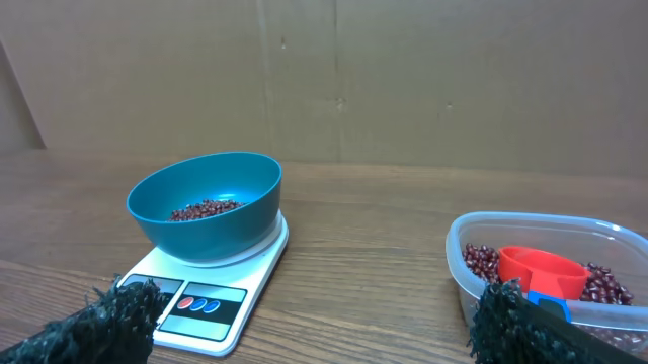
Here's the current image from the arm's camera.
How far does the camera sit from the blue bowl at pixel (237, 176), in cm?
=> 44.5 cm
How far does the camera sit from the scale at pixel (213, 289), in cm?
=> 32.8 cm
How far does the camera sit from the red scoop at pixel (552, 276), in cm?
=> 24.4 cm
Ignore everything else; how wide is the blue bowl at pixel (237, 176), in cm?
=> 13.8 cm
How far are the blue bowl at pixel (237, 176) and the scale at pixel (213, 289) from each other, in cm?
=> 16.4 cm
